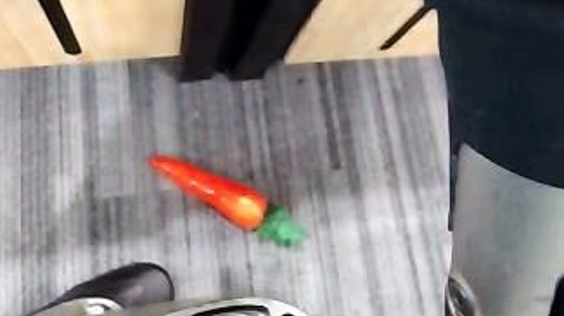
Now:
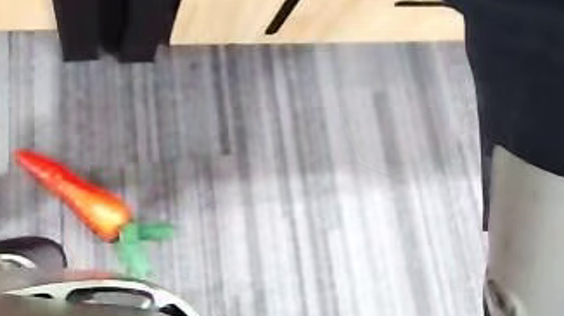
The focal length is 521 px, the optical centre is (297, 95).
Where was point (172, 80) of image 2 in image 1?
[280, 96]
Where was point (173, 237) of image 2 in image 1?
[294, 250]
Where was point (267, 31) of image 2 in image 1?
[381, 47]
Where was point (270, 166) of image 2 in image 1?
[381, 180]
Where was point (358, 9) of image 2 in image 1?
hidden
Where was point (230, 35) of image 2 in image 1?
[346, 52]
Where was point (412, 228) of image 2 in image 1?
hidden
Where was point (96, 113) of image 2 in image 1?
[212, 132]
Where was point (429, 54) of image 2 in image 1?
hidden
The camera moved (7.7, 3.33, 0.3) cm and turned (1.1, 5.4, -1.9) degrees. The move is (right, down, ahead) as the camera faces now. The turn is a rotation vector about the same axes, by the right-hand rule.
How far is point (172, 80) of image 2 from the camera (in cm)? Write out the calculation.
In image 1: (280, 96)
Lens distortion: small
Without the rotation = (280, 96) rotated by (-1.1, -5.4, 1.9) degrees = (230, 105)
Disparity in x = 230 − 172 = 58 px
Pixels from centre = 230 − 297 = -67 px
Depth = (focal length × move right − pixels from centre × move ahead) ÷ disparity = (521 × 7.7 − (-67) × 0.3) ÷ 58 = (4011.7 − (-20.1)) ÷ 58 = 4031.8 ÷ 58 = 69.5 cm
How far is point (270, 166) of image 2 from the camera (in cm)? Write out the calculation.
In image 1: (381, 180)
Lens distortion: small
Without the rotation = (381, 180) rotated by (-1.1, -5.4, 1.9) degrees = (328, 191)
Disparity in x = 328 − 270 = 58 px
Pixels from centre = 328 − 297 = 31 px
Depth = (focal length × move right − pixels from centre × move ahead) ÷ disparity = (521 × 7.7 − 31 × 0.3) ÷ 58 = (4011.7 − 9.3) ÷ 58 = 4002.4 ÷ 58 = 69.0 cm
